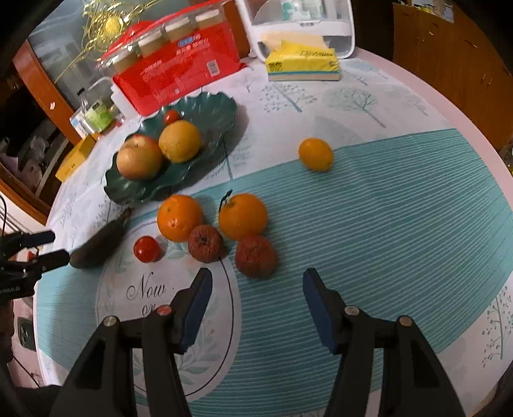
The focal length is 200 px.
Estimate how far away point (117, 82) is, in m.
0.27
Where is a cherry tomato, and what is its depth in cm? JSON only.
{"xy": [147, 248], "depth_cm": 16.7}
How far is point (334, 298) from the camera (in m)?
0.08
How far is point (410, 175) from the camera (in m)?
0.16
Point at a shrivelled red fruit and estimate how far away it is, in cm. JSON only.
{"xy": [255, 255], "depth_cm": 13.4}
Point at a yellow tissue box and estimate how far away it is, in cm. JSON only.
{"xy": [296, 61], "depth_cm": 25.4}
